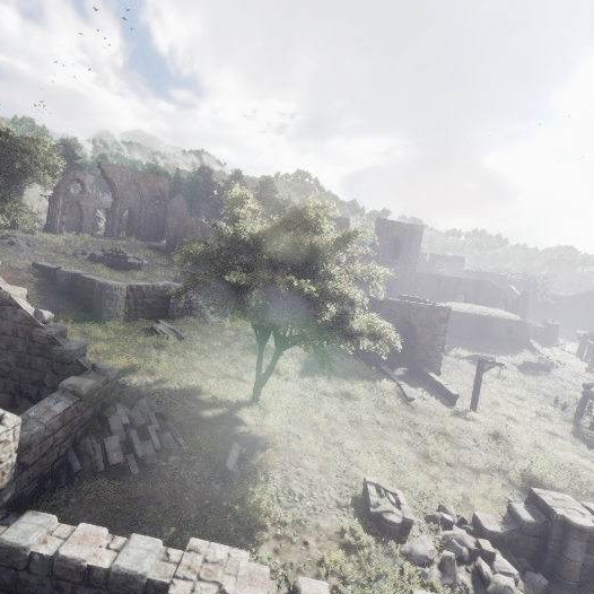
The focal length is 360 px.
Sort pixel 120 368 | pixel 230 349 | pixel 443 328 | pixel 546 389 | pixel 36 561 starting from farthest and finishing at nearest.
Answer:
pixel 546 389, pixel 443 328, pixel 230 349, pixel 120 368, pixel 36 561

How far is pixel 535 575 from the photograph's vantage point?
1096 centimetres

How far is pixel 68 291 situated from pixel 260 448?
18.2m

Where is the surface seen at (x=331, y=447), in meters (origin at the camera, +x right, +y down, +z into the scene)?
(1.38, 6.15, 15.44)

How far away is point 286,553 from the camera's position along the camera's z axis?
9934mm

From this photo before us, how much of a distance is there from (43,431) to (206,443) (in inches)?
206

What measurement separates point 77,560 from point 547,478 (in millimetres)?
17717

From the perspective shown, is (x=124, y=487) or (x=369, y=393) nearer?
(x=124, y=487)

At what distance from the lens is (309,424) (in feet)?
55.4

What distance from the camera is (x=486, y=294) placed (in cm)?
4807

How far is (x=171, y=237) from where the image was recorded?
4761cm

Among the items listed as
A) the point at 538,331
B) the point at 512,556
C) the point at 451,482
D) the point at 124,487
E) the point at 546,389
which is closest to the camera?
the point at 124,487

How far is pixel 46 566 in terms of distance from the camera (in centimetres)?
691

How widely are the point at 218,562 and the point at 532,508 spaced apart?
10496 millimetres

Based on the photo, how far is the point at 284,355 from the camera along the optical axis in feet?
77.1

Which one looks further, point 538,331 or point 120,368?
point 538,331

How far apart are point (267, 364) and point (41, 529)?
15219 mm

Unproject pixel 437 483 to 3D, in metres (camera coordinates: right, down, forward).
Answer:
(5.48, 7.27, 15.00)

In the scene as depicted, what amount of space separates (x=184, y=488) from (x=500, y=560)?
9262 millimetres

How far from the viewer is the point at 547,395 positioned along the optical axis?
100 ft

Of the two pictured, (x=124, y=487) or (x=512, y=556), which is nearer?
(x=124, y=487)

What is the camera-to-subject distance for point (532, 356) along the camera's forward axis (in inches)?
1478

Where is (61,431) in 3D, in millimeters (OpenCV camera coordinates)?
(-6424, 3643, 9849)
